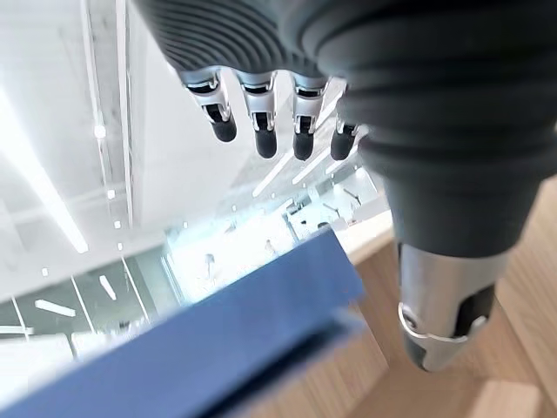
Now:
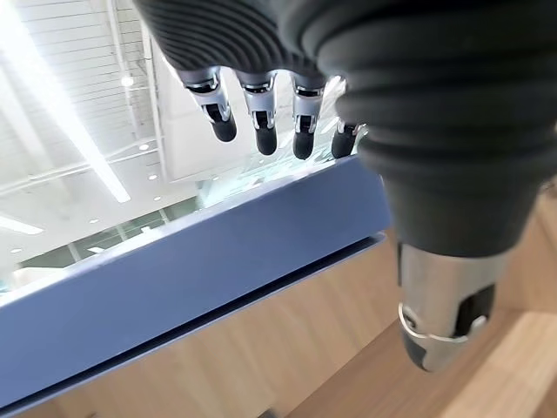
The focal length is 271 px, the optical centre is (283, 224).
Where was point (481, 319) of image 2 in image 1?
on the gripper
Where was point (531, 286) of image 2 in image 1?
[492, 352]
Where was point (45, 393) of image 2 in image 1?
out of view
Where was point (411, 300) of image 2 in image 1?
on the gripper
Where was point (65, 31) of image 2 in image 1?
[39, 81]
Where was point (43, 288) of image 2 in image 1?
out of view
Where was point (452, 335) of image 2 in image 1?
on the gripper
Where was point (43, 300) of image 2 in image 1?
out of view
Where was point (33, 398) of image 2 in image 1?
out of view
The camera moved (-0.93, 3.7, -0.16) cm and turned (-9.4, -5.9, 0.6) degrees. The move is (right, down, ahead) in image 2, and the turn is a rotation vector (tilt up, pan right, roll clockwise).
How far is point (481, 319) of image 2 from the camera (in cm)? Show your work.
Same point in image 1: it moves with the camera, so can't triangulate
Estimated depth ≈ 6.8 cm
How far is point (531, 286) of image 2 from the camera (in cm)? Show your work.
Same point in image 1: (492, 352)
Lens distortion: small
With the camera's turn undone = (492, 352) rotated by (9.4, 5.9, -0.6) degrees = (526, 307)
Shift in y = 307 - 286 = 21 px
Pixels from centre = 307 - 224 = 83 px
Depth = (focal length × move down - pixels from centre × move ahead) / shift = (271 × 3.7 - 83 × (-0.16)) / 21 = (1002.7 - (-13.28)) / 21 = 1015.98 / 21 = 48.4 cm
